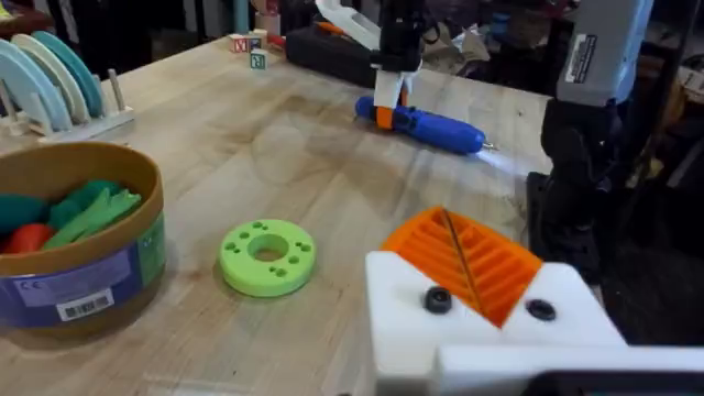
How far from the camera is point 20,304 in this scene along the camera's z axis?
0.833 ft

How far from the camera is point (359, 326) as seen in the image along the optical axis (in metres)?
0.339

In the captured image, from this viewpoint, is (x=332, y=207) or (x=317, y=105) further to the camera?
(x=317, y=105)

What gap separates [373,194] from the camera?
502 mm

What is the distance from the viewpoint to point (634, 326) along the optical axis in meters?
1.300

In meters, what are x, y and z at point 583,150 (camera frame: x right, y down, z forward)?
(0.238, -0.053, 0.407)

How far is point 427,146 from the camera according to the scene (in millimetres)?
625

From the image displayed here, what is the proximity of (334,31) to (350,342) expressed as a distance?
70.3 centimetres

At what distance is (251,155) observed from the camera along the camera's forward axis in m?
0.540

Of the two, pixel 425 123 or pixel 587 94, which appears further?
pixel 425 123

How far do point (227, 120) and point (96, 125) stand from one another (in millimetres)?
172

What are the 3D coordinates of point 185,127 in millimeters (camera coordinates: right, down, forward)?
(-238, -109, 583)

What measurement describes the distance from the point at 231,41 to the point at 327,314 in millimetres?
730

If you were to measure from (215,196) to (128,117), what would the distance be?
8.93 inches

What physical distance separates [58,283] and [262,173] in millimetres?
280

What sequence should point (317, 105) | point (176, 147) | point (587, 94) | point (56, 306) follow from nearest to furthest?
point (56, 306), point (587, 94), point (176, 147), point (317, 105)

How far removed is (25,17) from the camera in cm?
124.8

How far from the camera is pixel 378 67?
1.904 feet

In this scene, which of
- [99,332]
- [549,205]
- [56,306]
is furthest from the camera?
[549,205]

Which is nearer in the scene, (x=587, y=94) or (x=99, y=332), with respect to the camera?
(x=99, y=332)

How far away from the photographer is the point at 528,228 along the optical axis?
0.479 meters

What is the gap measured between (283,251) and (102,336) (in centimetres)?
15.7

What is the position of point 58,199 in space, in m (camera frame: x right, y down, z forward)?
(-0.249, -0.002, 0.344)
